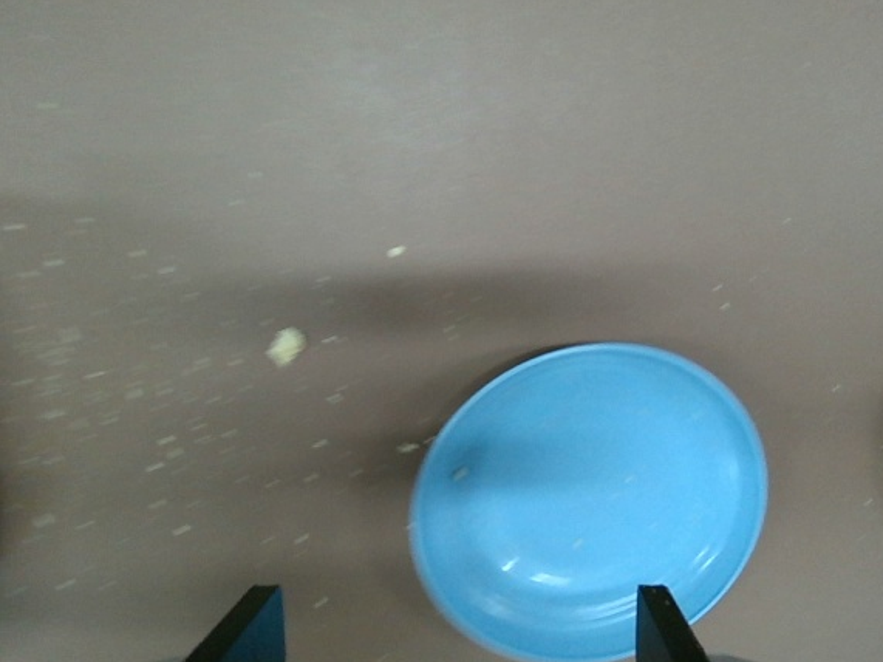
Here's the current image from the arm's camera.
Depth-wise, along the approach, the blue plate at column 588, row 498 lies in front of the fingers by 0.18m.
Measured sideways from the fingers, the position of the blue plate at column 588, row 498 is 0.06m right.
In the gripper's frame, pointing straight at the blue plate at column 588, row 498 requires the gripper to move down.
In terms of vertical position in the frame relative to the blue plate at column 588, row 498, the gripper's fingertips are further down.
